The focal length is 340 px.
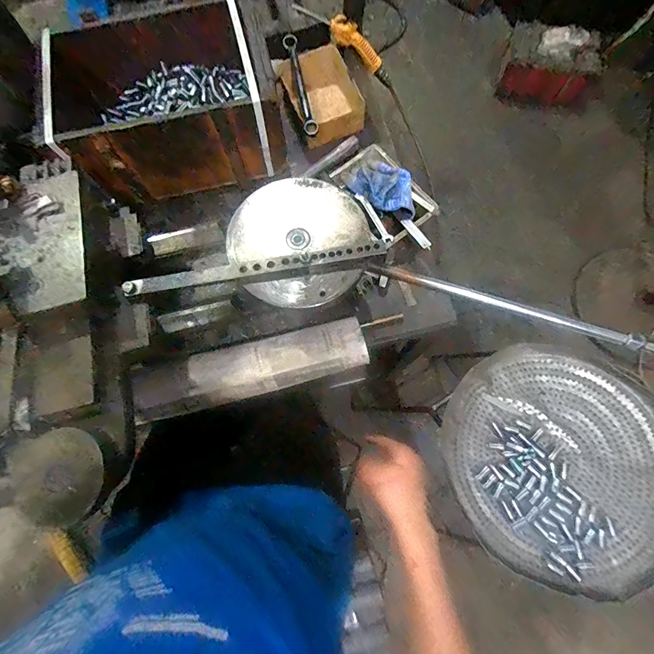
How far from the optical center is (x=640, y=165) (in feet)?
5.061

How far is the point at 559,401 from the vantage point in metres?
0.628

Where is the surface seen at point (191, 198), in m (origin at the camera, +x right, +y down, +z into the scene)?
(-0.254, -0.239, 0.636)

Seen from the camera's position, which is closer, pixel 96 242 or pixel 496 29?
pixel 96 242

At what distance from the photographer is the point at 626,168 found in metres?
1.533

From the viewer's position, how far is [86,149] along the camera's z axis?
494 mm

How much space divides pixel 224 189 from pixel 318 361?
1.244ft

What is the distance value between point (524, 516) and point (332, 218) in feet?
1.878

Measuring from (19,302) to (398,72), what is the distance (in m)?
2.071

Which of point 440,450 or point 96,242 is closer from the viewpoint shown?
point 96,242

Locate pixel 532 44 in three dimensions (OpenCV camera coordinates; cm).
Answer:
(89.1, -122.4, 147.6)

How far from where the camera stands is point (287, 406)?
61.6 centimetres

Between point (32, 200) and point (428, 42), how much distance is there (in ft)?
7.030

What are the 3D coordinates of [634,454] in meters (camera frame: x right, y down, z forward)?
(0.533, 0.221, 0.590)

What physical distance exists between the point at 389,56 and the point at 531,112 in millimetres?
769

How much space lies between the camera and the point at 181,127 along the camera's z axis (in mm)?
506

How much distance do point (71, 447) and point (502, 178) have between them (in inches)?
68.74

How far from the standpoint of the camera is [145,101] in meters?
0.642

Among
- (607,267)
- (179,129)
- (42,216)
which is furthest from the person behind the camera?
(607,267)

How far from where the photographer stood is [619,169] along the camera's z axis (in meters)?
1.534

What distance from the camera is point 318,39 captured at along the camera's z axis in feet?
2.271

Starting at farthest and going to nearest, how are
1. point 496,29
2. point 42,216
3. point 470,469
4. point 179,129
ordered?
point 496,29 > point 470,469 > point 179,129 > point 42,216

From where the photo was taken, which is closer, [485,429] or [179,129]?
[179,129]
